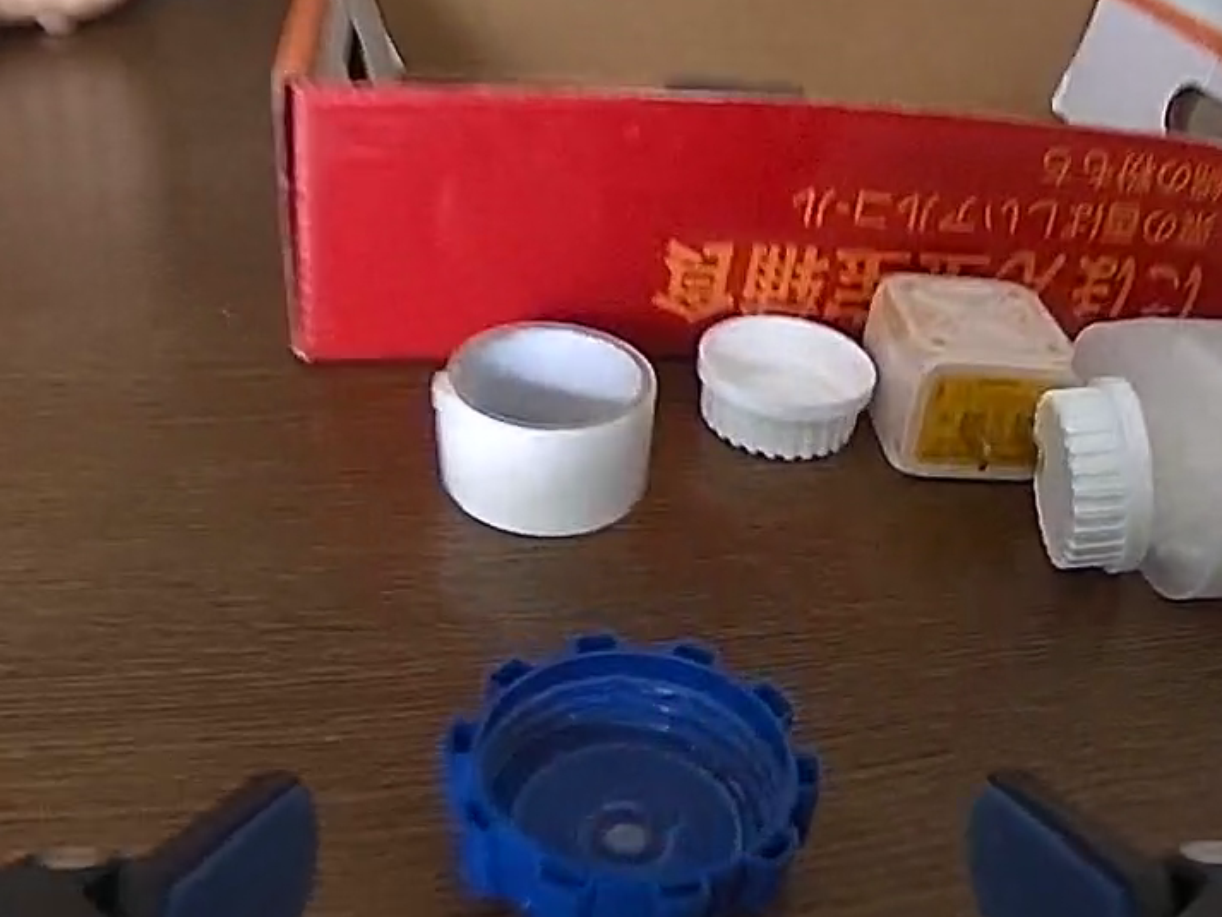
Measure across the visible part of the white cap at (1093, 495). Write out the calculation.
Physical size ≈ 3.7 cm
Edge pixels: (1093, 383), (1093, 568)
Size in the image = 568 − 383 = 185 px
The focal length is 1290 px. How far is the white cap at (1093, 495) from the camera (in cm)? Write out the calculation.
Depth = focal length × physical size ÷ size in the image = 1290 × 3.7 ÷ 185 = 25.8 cm
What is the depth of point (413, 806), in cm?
19.4
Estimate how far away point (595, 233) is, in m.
0.292
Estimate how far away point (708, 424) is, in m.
0.291
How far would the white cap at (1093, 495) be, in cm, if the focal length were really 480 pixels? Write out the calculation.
Depth = focal length × physical size ÷ size in the image = 480 × 3.7 ÷ 185 = 9.6 cm
